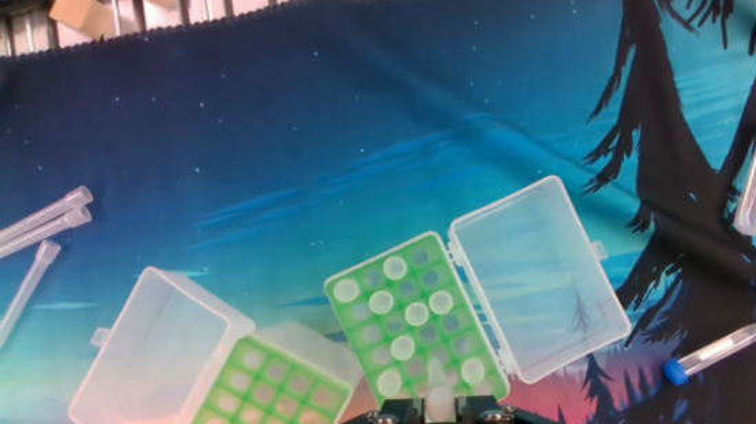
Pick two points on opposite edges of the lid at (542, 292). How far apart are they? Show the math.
True size ≈ 15.4 cm
Opposite edges: (498, 202), (574, 358)
Size in the image = √((574 − 498)² + (358 − 202)²) = 174 px
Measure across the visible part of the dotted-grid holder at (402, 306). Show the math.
True size ≈ 8.5 cm
Opposite edges: (361, 363), (473, 311)
Size in the image = √((473 − 361)² + (363 − 311)²) = 123 px
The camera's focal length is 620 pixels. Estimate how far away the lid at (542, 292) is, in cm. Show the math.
Distance = focal length × true size / size in the image = 620 × 15.4 / 174 = 54.9 cm
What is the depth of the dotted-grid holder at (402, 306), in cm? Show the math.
Distance = focal length × true size / size in the image = 620 × 8.5 / 123 = 42.8 cm
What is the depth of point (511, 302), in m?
0.556
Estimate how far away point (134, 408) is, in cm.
55.1
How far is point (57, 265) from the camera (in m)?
0.556
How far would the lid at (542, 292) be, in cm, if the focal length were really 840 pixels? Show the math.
Distance = focal length × true size / size in the image = 840 × 15.4 / 174 = 74.3 cm
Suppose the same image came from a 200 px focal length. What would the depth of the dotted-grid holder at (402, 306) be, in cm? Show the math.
Distance = focal length × true size / size in the image = 200 × 8.5 / 123 = 13.8 cm
